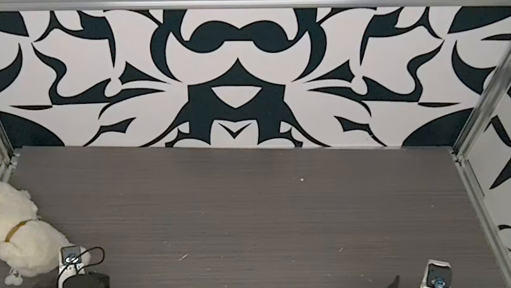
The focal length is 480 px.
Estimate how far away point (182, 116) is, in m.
1.197
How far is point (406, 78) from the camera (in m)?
1.117
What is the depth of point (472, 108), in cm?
118.1
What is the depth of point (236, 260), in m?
1.032
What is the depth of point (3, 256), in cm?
92.6
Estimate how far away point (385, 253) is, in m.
1.050
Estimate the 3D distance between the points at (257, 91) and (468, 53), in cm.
47.1
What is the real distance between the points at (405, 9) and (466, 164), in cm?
49.6
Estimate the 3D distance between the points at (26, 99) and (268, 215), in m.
0.636
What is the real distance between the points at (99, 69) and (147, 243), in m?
0.406
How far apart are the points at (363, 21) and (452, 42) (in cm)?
21.1
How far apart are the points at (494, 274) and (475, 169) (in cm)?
33.9
